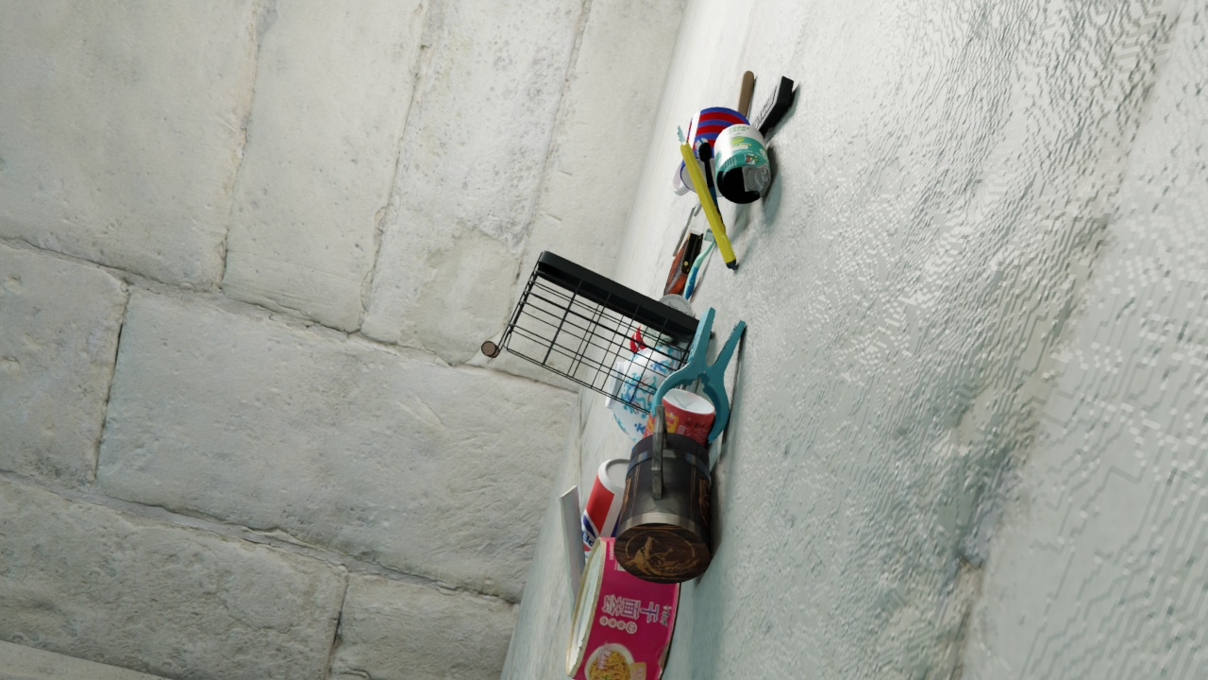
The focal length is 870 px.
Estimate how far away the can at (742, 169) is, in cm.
89.8
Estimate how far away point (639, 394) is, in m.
1.12
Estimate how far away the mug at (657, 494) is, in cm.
74.8
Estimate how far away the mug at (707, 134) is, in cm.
103.8
